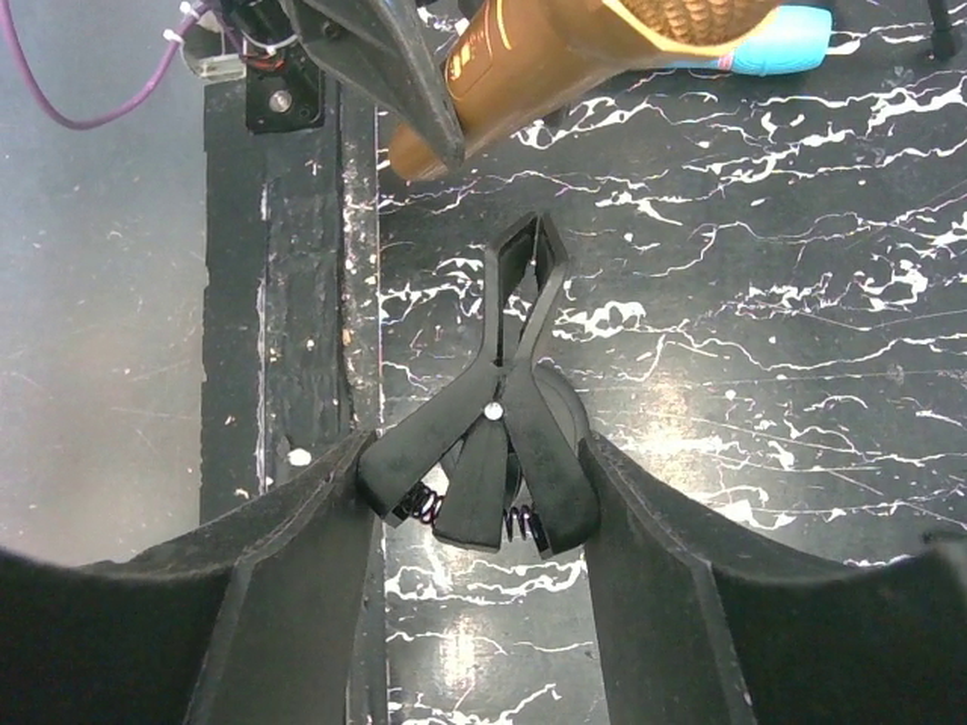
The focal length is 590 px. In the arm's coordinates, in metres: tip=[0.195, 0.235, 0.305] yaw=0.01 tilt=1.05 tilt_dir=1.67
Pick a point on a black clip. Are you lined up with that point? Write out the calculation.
Black clip: pixel (494, 414)
Going straight down, the gripper lands at: (478, 447)
Offset right in the image ~ 0.005 m
Offset up in the image ~ 0.008 m
Image right, in the arm's axes = (cos(yaw), sin(yaw)) = (cos(0.01), sin(0.01)) = (1.000, 0.010)
Image up, in the arm's axes = (-sin(yaw), cos(yaw)) = (-0.010, 1.000)
Move = offset right * image right + offset up * image up = 0.005 * (1.000, 0.010) + 0.008 * (-0.010, 1.000) = (0.005, 0.008) m
Target = tip + move = (0.195, 0.235) + (0.005, 0.008) = (0.200, 0.243) m
Distance to move = sqrt(0.005**2 + 0.008**2) = 0.009 m
Lined up (within 0.02 m)? 0.009 < 0.02, so yes
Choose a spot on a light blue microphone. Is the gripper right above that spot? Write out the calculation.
Light blue microphone: pixel (793, 44)
Going straight down, the gripper lands at: (478, 447)
Offset right in the image ~ 0.181 m
Offset up in the image ~ 0.286 m
Image right, in the arm's axes = (cos(yaw), sin(yaw)) = (cos(0.01), sin(0.01)) = (1.000, 0.010)
Image up, in the arm's axes = (-sin(yaw), cos(yaw)) = (-0.010, 1.000)
Move = offset right * image right + offset up * image up = 0.181 * (1.000, 0.010) + 0.286 * (-0.010, 1.000) = (0.178, 0.288) m
Target = tip + move = (0.195, 0.235) + (0.178, 0.288) = (0.373, 0.523) m
Distance to move = sqrt(0.178**2 + 0.288**2) = 0.339 m
Lined up (within 0.02 m)? 0.339 >= 0.02, so no
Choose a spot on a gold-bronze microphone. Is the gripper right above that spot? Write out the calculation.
Gold-bronze microphone: pixel (529, 56)
Going straight down, the gripper lands at: (478, 447)
Offset right in the image ~ 0.017 m
Offset up in the image ~ 0.089 m
Image right, in the arm's axes = (cos(yaw), sin(yaw)) = (cos(0.01), sin(0.01)) = (1.000, 0.010)
Image up, in the arm's axes = (-sin(yaw), cos(yaw)) = (-0.010, 1.000)
Move = offset right * image right + offset up * image up = 0.017 * (1.000, 0.010) + 0.089 * (-0.010, 1.000) = (0.016, 0.089) m
Target = tip + move = (0.195, 0.235) + (0.016, 0.089) = (0.211, 0.324) m
Distance to move = sqrt(0.016**2 + 0.089**2) = 0.090 m
Lined up (within 0.02 m)? 0.090 >= 0.02, so no
